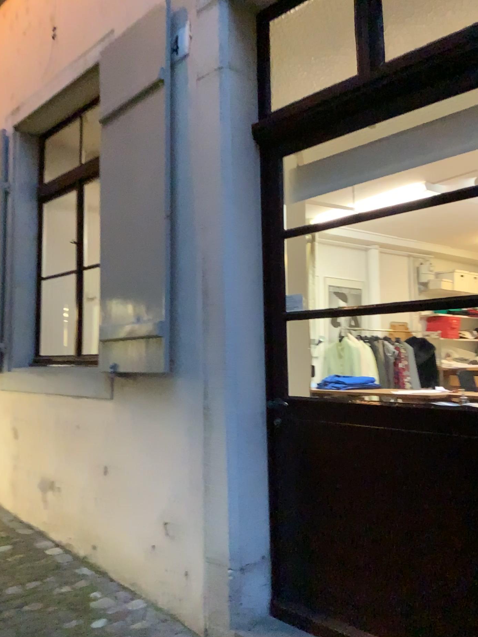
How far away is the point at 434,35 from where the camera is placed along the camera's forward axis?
193cm

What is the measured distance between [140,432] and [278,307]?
3.12 feet

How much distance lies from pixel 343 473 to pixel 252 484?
407 millimetres

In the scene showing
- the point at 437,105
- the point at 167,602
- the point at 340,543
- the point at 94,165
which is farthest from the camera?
the point at 94,165

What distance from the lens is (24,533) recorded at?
3.39 meters

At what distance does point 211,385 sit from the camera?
2372mm

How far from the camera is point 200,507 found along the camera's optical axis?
2.41m

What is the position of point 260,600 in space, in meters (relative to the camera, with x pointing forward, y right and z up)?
(2.32, 0.09, -1.17)

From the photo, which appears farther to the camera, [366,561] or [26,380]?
[26,380]

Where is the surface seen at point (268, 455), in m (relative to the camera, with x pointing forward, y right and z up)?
(2.43, 0.13, -0.60)

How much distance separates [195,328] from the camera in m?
2.45

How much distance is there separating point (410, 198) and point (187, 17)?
1.41m

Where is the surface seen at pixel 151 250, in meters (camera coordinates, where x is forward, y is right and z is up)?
(2.58, -0.41, 0.32)

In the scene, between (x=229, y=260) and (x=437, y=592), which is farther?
(x=229, y=260)

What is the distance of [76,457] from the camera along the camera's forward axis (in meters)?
3.21

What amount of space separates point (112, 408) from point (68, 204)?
169 centimetres

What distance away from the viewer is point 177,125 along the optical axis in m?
2.54

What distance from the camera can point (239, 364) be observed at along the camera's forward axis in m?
2.32

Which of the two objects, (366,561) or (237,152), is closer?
(366,561)

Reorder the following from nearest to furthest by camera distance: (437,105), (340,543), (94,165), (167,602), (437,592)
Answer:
1. (437,592)
2. (437,105)
3. (340,543)
4. (167,602)
5. (94,165)

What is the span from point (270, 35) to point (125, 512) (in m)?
2.41

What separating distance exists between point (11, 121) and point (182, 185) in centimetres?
224

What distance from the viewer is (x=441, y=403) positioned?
1.88m
